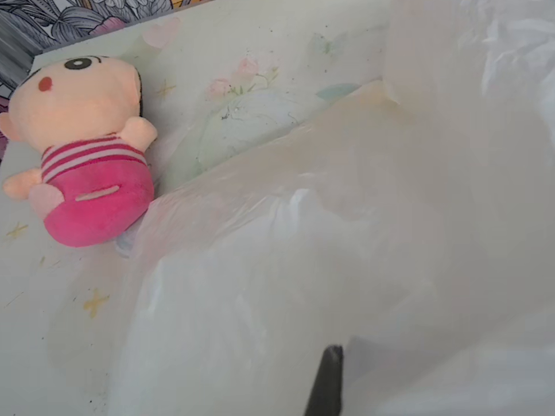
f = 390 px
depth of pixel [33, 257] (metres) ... 0.430
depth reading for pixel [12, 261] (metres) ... 0.437
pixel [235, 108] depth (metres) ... 0.415
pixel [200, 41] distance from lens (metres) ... 0.472
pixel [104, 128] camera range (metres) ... 0.378
